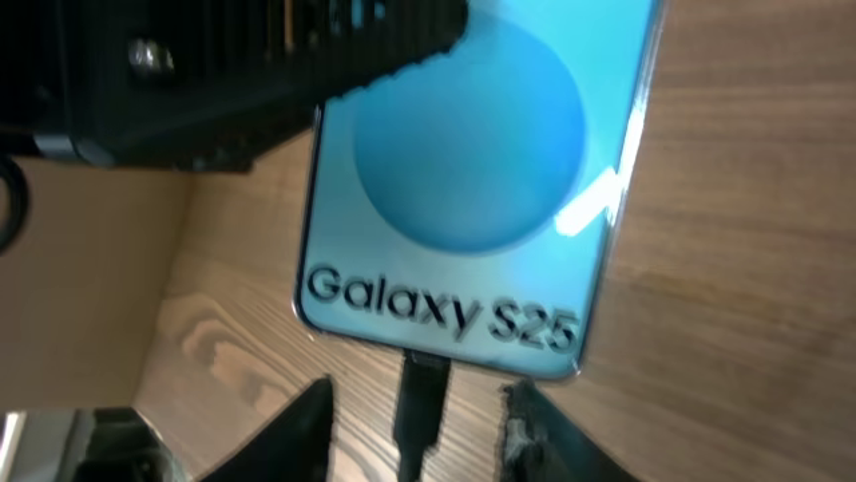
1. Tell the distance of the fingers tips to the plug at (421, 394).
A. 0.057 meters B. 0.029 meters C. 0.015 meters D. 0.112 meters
C
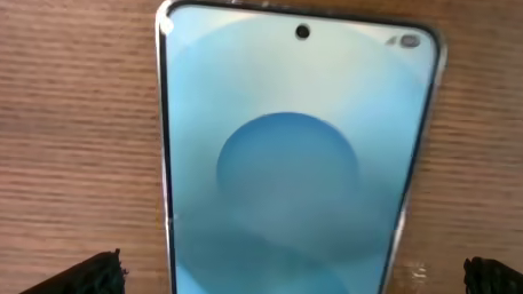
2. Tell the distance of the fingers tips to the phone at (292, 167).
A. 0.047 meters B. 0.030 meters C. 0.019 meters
B
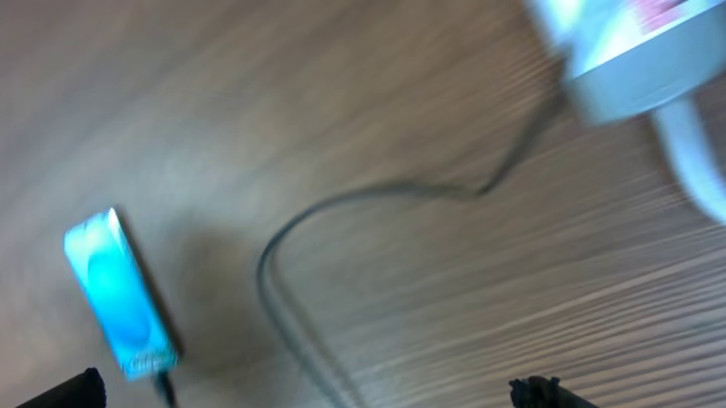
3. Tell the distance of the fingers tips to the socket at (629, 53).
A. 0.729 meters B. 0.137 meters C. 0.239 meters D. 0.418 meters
C
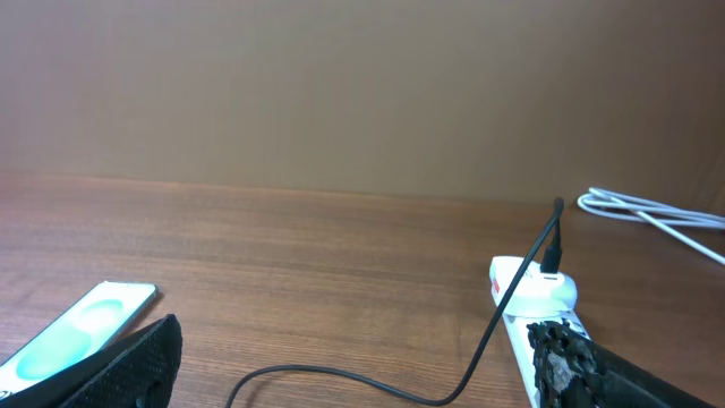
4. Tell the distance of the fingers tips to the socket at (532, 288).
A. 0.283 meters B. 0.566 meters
A
